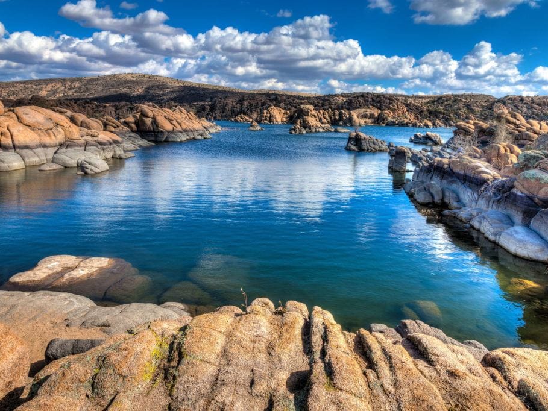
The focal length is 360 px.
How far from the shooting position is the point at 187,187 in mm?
37506

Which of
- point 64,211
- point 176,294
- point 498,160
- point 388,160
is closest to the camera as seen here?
point 176,294

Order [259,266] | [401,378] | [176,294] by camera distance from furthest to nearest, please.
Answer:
[259,266] > [176,294] > [401,378]

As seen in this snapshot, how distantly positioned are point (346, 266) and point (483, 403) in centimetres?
1355

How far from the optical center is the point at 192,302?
1496 centimetres

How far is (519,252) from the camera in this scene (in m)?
21.0

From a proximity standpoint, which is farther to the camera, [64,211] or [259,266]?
[64,211]

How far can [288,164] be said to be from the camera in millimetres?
55318

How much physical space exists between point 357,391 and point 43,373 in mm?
5552

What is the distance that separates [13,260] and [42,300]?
24.7 ft

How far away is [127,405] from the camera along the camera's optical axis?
18.9 feet

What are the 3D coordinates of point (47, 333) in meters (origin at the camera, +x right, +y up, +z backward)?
(-6.78, -3.84, -11.02)

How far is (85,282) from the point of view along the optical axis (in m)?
16.0

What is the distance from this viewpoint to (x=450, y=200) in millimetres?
33085

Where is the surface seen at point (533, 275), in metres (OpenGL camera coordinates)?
(13.62, -3.66, -18.96)

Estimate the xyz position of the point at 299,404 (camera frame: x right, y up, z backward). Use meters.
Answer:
(0.41, -3.13, -5.72)

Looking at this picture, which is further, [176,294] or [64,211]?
[64,211]

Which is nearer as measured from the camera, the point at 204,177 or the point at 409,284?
the point at 409,284

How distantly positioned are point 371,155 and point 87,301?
64554 millimetres

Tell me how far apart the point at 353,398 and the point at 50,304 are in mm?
11336

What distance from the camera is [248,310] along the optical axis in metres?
8.81

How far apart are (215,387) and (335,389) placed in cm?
198

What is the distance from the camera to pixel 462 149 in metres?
52.7
